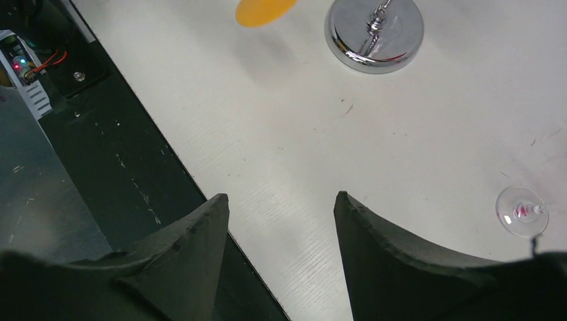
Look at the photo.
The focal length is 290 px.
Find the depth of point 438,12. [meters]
0.455 meters
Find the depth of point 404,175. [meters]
0.393 meters
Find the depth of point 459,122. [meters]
0.413 meters
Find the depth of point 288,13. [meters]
0.448 meters
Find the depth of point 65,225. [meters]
0.369 meters
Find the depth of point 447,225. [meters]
0.379 meters
